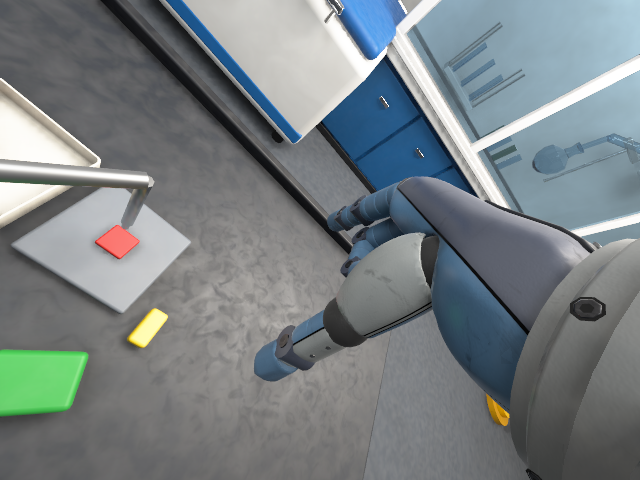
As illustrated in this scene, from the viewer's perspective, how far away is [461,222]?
0.07 metres

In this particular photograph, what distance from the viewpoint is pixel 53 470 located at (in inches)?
13.26

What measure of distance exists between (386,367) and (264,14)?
8.070ft

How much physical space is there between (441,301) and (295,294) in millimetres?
627

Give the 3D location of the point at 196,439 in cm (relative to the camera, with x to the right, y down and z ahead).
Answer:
(-20.8, 33.5, 44.5)

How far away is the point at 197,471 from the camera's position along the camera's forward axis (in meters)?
0.43

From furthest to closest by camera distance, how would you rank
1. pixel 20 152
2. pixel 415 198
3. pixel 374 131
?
1. pixel 374 131
2. pixel 20 152
3. pixel 415 198

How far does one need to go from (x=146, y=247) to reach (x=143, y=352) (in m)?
0.18

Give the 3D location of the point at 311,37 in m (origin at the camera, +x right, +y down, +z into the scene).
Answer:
(-0.045, -1.084, 1.416)

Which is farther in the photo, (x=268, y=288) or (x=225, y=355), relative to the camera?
(x=268, y=288)

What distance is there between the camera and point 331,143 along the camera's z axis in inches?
100.25

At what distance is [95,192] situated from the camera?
0.45 m

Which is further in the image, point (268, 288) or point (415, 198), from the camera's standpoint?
point (268, 288)

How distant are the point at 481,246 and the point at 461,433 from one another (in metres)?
3.31

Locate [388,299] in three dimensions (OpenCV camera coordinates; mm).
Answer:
(20, 18, 79)

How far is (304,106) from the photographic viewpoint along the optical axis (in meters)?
1.69

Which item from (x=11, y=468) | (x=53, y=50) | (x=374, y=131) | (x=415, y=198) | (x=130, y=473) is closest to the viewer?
(x=415, y=198)

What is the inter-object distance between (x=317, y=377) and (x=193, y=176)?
55.2cm

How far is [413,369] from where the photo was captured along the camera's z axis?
231.9 centimetres

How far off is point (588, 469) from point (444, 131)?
2.41 m

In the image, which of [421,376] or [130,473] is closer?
[130,473]

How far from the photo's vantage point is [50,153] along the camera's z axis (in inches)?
17.06

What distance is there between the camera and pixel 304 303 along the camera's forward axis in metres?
0.69
